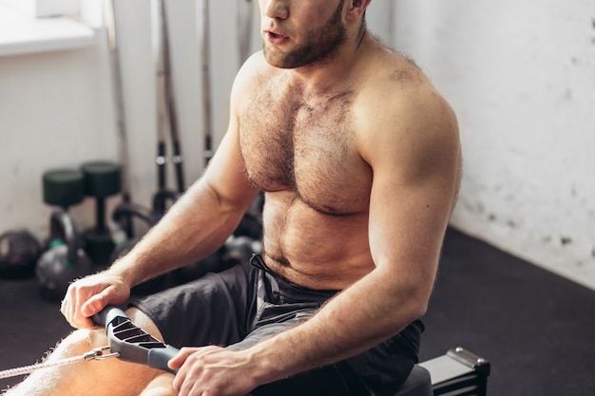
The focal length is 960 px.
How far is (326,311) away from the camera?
5.33ft

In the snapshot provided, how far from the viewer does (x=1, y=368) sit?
2.76 meters

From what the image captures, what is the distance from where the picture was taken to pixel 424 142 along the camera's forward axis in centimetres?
161

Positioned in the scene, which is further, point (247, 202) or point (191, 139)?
point (191, 139)

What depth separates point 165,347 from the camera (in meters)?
1.59

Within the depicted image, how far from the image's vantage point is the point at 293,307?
1848mm

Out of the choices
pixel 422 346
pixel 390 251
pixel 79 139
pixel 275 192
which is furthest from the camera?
pixel 79 139

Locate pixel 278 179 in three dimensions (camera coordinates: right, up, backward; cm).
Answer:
(-4, 4, -190)

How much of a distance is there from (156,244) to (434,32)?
216 cm

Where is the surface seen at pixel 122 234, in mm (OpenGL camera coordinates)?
(-645, -133, -3518)

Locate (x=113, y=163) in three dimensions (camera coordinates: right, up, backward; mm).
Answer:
(-689, 128, -3582)

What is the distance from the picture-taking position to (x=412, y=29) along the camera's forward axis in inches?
154

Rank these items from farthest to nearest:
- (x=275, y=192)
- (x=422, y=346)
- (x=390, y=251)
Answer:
(x=422, y=346) > (x=275, y=192) > (x=390, y=251)

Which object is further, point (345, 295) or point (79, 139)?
point (79, 139)

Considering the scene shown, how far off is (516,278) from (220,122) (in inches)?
50.8

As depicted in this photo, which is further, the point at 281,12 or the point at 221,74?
the point at 221,74

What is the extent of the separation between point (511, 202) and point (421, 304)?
2.13 m

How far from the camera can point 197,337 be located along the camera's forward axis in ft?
6.08

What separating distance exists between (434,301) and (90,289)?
5.74 ft

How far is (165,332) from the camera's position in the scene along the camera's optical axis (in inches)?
71.1

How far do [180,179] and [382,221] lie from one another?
2.12 metres

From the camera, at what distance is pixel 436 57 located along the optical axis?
383 cm

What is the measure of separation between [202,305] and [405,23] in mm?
2343
